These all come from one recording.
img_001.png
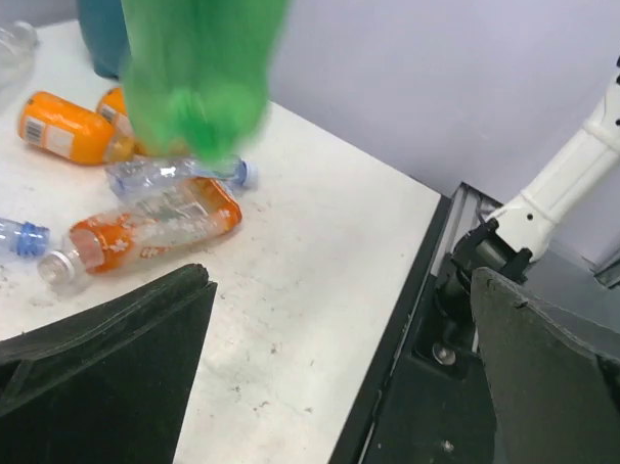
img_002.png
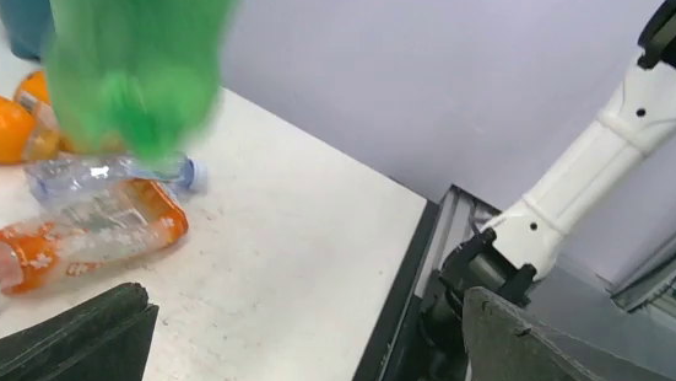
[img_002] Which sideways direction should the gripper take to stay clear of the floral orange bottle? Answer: right
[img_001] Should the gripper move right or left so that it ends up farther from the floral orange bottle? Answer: right
